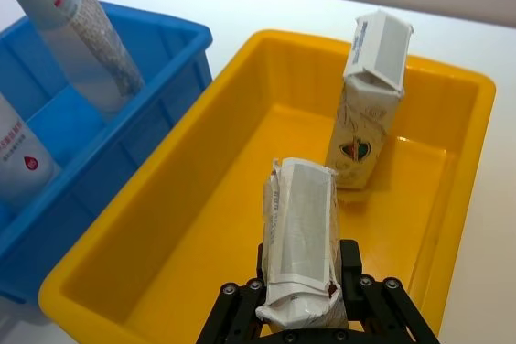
How long is the cream carton @ <372, 91> in reality? Answer in m.
0.114 m
I'm wondering whether the cream carton @ <372, 91> is less wide than 0.02 m.
no
